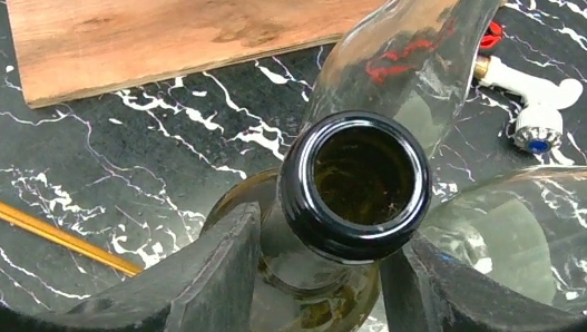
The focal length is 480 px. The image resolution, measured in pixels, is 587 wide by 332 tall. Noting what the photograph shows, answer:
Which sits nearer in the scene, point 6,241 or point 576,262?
point 576,262

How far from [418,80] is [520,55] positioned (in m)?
0.307

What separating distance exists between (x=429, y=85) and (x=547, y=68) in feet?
1.026

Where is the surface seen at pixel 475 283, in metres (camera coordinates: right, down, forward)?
(0.033, 0.021, 0.086)

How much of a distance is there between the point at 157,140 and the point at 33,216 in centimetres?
10.2

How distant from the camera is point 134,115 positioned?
1.287ft

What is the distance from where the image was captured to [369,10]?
17.06 inches

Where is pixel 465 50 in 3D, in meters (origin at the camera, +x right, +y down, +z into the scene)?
(0.069, -0.046, 0.188)

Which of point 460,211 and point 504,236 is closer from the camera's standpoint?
point 504,236

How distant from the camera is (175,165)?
383 mm

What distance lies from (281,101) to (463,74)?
0.733 feet

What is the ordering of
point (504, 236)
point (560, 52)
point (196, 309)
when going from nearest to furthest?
point (196, 309) < point (504, 236) < point (560, 52)

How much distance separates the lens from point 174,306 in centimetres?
7.5

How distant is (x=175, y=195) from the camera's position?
375 mm

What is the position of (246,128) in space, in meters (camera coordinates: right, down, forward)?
(-0.038, -0.031, 0.398)

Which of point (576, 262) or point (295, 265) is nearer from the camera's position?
point (295, 265)

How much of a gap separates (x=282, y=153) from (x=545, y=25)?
0.301 metres

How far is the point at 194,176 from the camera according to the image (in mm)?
381

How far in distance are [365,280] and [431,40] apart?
0.311ft

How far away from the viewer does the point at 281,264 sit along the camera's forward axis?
134 millimetres

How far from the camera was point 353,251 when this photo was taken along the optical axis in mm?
91

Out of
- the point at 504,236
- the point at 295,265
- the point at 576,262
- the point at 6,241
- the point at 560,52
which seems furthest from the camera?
the point at 560,52

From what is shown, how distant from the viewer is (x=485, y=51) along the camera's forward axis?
0.441m
